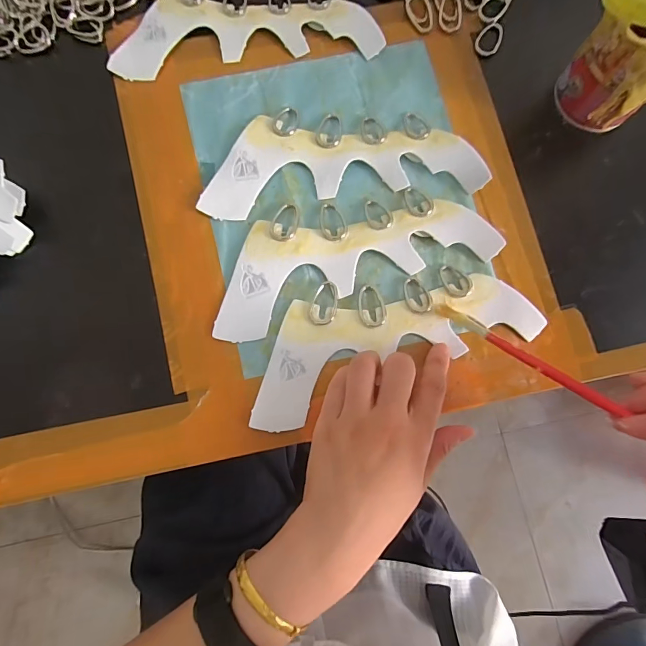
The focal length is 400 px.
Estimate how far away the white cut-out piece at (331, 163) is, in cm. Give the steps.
Opposite edges: (195, 206), (490, 170)
Actual span ≈ 23.1 cm
Span in the image = sqrt((490 - 195)^2 + (206 - 170)^2) = 297 px
Distance = focal length * actual span / span in the image = 400 * 23.1 / 297 = 31.1 cm
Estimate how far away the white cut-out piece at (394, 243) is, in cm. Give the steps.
Opposite edges: (213, 337), (504, 239)
Actual span ≈ 22.9 cm
Span in the image = sqrt((504 - 213)^2 + (337 - 239)^2) = 307 px
Distance = focal length * actual span / span in the image = 400 * 22.9 / 307 = 29.8 cm
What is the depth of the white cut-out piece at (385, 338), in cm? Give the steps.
Opposite edges: (248, 424), (541, 314)
Actual span ≈ 23.1 cm
Span in the image = sqrt((541 - 248)^2 + (424 - 314)^2) = 313 px
Distance = focal length * actual span / span in the image = 400 * 23.1 / 313 = 29.5 cm
